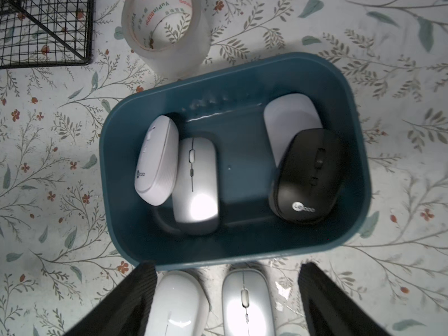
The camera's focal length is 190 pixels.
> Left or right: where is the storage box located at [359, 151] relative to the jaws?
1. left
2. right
2. right
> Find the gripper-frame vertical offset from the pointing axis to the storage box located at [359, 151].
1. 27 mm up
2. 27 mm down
1. 27 mm up
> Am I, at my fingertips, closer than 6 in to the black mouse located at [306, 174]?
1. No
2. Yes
2. Yes
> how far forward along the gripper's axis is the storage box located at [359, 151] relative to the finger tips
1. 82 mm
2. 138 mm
1. 82 mm
